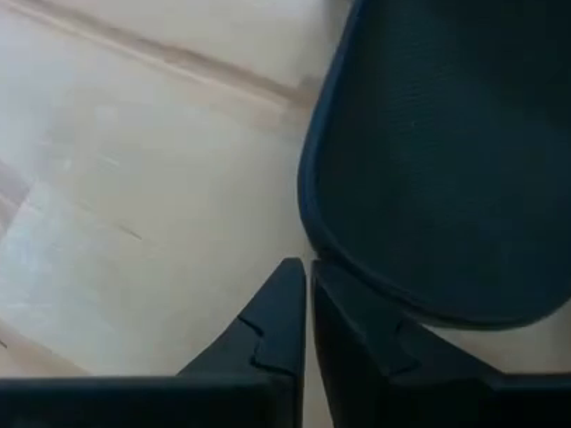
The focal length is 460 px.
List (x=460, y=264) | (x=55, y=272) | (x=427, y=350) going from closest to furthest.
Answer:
(x=427, y=350) < (x=460, y=264) < (x=55, y=272)

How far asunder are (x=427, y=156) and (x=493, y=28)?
0.04 metres

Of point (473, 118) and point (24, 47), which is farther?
point (24, 47)

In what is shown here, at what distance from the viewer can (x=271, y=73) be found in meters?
0.14

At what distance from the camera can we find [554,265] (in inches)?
4.35

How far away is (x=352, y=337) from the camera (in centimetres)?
7.1

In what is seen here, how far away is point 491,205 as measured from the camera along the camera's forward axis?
11.4cm

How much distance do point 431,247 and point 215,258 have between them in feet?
0.20

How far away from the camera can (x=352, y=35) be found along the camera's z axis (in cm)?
12.1

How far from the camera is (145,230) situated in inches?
5.43

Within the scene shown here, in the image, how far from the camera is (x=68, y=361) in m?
0.13

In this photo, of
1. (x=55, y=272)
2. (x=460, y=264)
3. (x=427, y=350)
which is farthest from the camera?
(x=55, y=272)

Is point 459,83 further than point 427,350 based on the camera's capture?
Yes

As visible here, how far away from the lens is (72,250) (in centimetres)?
13.9

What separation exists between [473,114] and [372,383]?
0.08m

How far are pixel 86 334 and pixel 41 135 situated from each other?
6.6 centimetres

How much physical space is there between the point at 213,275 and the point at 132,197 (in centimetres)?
3.6

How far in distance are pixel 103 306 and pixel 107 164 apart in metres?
0.04

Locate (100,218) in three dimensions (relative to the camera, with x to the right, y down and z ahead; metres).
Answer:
(-0.057, 0.001, 0.140)

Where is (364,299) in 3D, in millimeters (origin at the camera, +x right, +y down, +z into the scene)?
(14, 15, 83)

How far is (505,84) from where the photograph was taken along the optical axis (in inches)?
4.70

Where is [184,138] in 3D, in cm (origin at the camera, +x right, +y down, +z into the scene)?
(-3.2, -2.4, 14.2)
